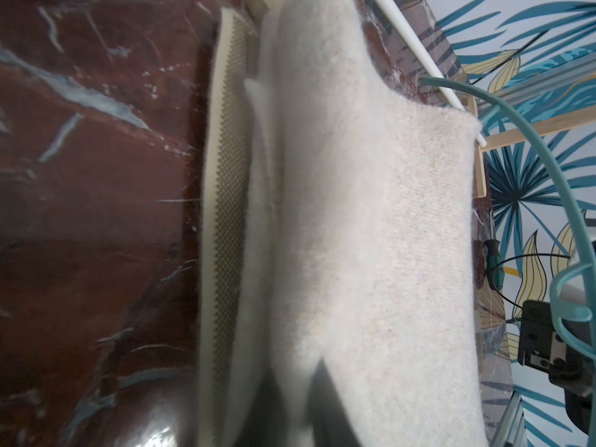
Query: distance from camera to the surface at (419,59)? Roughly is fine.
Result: roughly 330 millimeters
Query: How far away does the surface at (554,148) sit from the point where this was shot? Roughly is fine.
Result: roughly 638 millimeters
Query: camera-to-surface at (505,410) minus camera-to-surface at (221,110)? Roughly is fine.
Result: roughly 413 millimeters
